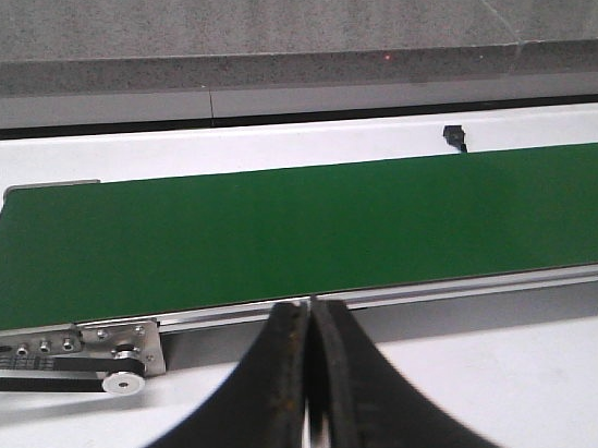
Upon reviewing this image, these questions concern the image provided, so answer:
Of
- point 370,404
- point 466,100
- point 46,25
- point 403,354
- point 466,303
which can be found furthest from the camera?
point 466,100

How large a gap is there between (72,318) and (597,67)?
66.2 cm

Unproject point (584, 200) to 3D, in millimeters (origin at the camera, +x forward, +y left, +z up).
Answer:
(463, -247, 21)

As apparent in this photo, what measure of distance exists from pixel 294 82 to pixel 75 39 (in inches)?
9.86

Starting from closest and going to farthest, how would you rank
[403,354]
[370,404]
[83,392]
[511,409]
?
[370,404] < [83,392] < [511,409] < [403,354]

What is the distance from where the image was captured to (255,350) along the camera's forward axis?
9.5cm

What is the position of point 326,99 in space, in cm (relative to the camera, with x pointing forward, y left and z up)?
(66.0, -3.4, 15.4)

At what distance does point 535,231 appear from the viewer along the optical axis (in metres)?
0.435

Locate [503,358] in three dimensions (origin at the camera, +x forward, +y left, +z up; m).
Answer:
(0.430, -0.164, -0.107)

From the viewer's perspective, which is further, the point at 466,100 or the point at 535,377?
the point at 466,100

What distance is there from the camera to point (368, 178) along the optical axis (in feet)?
1.582

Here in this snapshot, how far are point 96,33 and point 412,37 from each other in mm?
367

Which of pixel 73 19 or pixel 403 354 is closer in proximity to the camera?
pixel 403 354

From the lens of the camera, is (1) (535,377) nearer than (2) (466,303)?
Yes

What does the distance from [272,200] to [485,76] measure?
14.26 inches

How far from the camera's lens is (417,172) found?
48.8 centimetres

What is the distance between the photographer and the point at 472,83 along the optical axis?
67.2 centimetres

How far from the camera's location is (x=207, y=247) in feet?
1.373

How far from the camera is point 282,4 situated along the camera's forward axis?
69.1cm

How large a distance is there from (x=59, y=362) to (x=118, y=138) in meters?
0.344

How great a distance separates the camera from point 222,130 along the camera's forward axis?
2.149ft

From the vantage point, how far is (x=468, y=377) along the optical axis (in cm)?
41.8

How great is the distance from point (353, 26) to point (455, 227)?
32.8 centimetres
